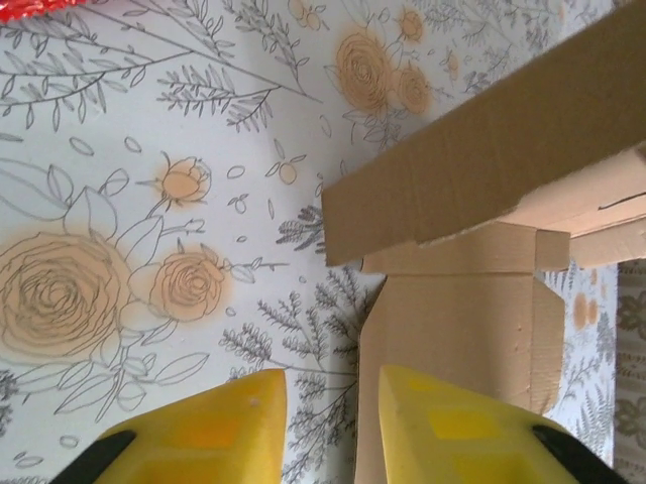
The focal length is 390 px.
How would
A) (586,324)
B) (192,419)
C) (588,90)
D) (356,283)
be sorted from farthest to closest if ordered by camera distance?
(586,324)
(356,283)
(588,90)
(192,419)

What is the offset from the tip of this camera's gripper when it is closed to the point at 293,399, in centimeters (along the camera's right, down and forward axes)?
(-1.7, 3.7, 8.4)

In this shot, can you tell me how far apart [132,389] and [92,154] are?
81 millimetres

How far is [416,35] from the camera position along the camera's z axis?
0.238m

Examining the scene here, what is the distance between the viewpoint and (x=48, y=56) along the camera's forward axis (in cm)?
12.0

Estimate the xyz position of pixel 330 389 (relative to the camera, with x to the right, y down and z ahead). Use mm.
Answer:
(2, 72, 193)

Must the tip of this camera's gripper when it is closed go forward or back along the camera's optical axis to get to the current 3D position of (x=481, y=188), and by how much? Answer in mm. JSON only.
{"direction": "forward", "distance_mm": 33}

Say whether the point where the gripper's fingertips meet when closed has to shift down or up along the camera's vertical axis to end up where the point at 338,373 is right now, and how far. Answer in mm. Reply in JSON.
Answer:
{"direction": "down", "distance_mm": 31}

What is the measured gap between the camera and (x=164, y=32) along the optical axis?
14.2 centimetres

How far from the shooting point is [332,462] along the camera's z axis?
193mm

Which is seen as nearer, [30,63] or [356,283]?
[30,63]

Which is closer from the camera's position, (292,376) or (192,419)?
(192,419)

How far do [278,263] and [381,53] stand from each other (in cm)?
13.3

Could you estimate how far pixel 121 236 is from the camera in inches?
5.25

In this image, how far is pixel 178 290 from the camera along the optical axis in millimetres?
145

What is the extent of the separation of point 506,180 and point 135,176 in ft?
0.403

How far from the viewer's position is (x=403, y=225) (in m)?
0.152

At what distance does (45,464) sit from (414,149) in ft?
0.521

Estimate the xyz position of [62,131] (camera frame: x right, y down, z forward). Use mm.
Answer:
(-83, -35, 122)

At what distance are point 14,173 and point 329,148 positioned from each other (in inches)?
4.90

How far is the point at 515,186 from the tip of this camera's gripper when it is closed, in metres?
0.080

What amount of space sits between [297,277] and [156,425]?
0.116 metres

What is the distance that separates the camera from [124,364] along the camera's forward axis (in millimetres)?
134

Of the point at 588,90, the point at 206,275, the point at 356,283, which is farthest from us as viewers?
the point at 356,283

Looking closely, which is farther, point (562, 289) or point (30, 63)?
point (562, 289)

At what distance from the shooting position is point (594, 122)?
4.01 inches

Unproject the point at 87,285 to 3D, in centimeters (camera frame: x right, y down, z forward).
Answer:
(-7.8, 1.4, 12.7)
